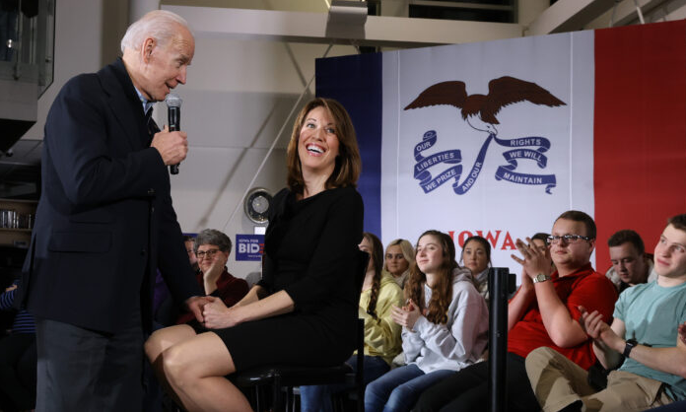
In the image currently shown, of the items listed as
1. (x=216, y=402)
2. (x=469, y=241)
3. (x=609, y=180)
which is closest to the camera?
(x=216, y=402)

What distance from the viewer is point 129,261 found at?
182 cm

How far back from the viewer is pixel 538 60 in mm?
6019

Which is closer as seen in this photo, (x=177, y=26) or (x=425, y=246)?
(x=177, y=26)

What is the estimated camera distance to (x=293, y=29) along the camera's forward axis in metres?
7.69

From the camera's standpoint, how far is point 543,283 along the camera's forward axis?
2695 mm

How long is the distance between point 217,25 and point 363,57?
1.81m

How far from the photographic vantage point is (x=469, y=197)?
6.20 metres

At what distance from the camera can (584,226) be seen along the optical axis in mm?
2910

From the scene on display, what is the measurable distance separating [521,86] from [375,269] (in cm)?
270

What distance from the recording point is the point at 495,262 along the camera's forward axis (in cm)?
603

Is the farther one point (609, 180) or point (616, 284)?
point (609, 180)

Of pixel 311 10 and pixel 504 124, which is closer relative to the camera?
pixel 504 124

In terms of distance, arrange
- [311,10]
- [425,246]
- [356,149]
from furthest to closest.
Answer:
[311,10] → [425,246] → [356,149]

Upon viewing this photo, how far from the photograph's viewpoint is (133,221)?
1.84 m

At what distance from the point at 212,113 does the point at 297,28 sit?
1774 millimetres

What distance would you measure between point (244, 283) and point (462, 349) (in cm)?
154

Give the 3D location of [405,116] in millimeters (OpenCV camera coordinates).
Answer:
(592, -844, 6562)

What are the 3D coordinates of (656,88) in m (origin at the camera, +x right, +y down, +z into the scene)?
(2.46, -0.92, 5.43)

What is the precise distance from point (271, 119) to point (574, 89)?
416cm

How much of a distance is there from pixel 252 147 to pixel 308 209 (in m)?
6.85

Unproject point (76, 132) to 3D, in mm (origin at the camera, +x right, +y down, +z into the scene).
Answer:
(-667, -184, 1734)

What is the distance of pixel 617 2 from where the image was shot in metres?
6.57
